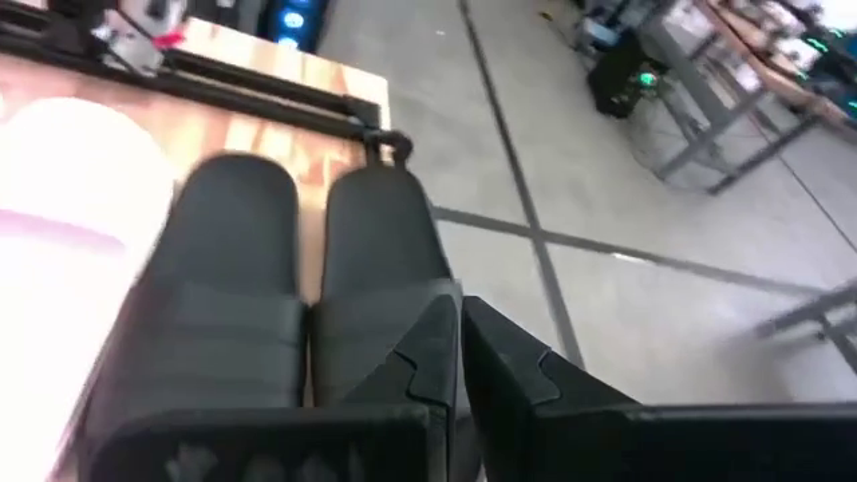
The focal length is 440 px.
Question: What's the lateral misalignment of the pink slide near x=87, y=176 relative to the jaws? Roughly is fine. Answer in a sentence.
Answer: The sideways correction needed to align the end effector with the pink slide near x=87, y=176 is 8 inches to the left.

Question: In which lateral direction, left or right, does the black slide near x=206, y=350 sit relative to the gripper? Answer in a sentence.
Answer: With the gripper as reference, the black slide near x=206, y=350 sits to the left.

Question: Along the approach direction, how far is the pink slide near x=87, y=176 past the fingertips? Roughly is fine. Answer in a sentence.
Answer: Along where the gripper points, the separation between its tips and the pink slide near x=87, y=176 is 5 inches.

Question: remaining end effector advance to the black slide near x=206, y=350? Roughly is fine. Answer in a sentence.
Answer: Projected onto the approach axis, the distance from the fingertips to the black slide near x=206, y=350 comes to 3 inches.

